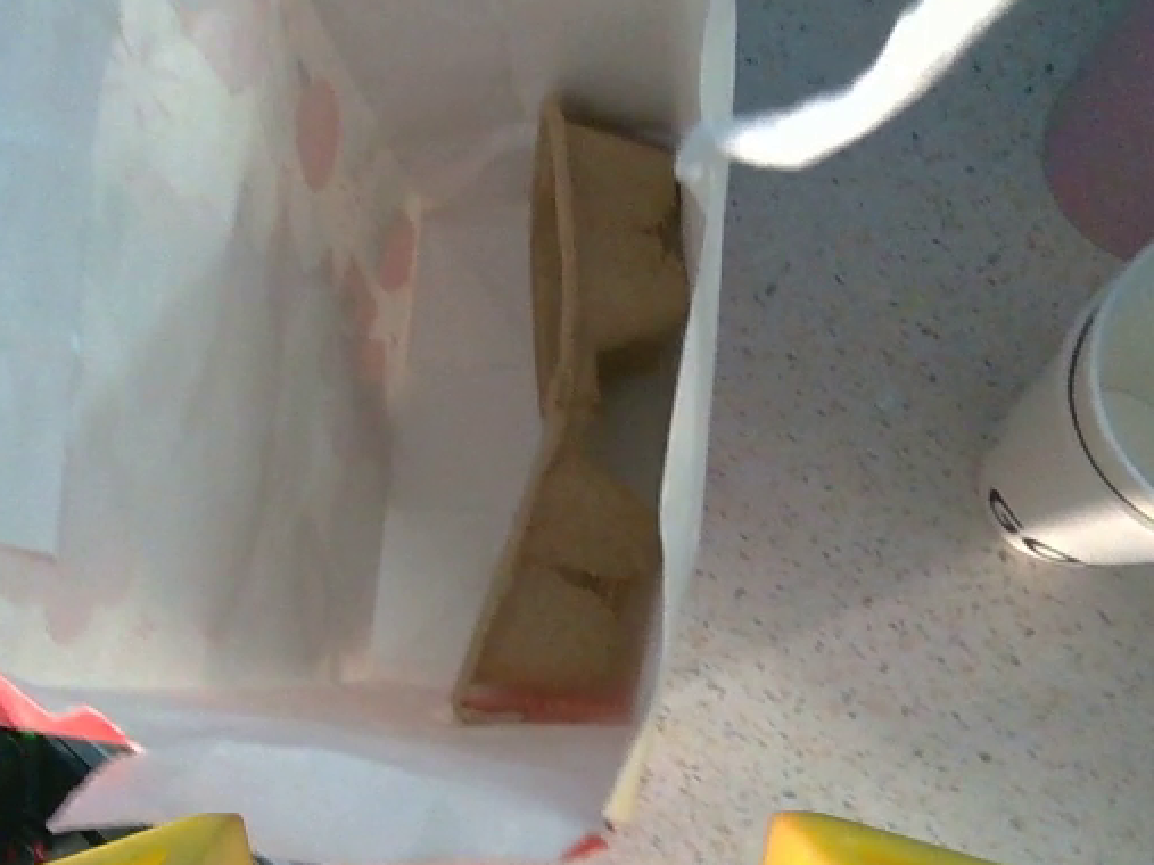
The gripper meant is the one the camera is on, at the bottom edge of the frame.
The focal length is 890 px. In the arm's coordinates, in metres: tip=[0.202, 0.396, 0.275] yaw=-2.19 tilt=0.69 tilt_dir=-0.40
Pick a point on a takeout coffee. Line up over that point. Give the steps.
Takeout coffee: pixel (1139, 419)
Spot straight below the gripper: (626, 755)
Error right in the image ≈ 0.183 m
Error up in the image ≈ 0.112 m
Image right, in the arm's axes = (cos(yaw), sin(yaw)) = (cos(-2.19), sin(-2.19)) = (-0.580, -0.814)
Image up, in the arm's axes = (-sin(yaw), cos(yaw)) = (0.814, -0.580)
Move = error right · image right + error up · image up = 0.183 · (-0.580, -0.814) + 0.112 · (0.814, -0.580) = (-0.015, -0.214) m
Target = tip + move = (0.202, 0.396) + (-0.015, -0.214) = (0.187, 0.182) m
Distance to move = √((-0.015)² + (-0.214)²) = 0.215 m
Already lined up (within 0.02 m)? 0.215 ≥ 0.02, so no
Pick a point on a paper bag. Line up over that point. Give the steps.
Paper bag: pixel (219, 317)
Spot straight below the gripper: (626, 755)
Error right in the image ≈ -0.091 m
Error up in the image ≈ 0.116 m
Image right, in the arm's axes = (cos(yaw), sin(yaw)) = (cos(-2.19), sin(-2.19)) = (-0.580, -0.814)
Image up, in the arm's axes = (-sin(yaw), cos(yaw)) = (0.814, -0.580)
Move = error right · image right + error up · image up = -0.091 · (-0.580, -0.814) + 0.116 · (0.814, -0.580) = (0.147, 0.007) m
Target = tip + move = (0.202, 0.396) + (0.147, 0.007) = (0.349, 0.403) m
Distance to move = √(0.147² + 0.007²) = 0.147 m
Already lined up (within 0.02 m)? 0.147 ≥ 0.02, so no
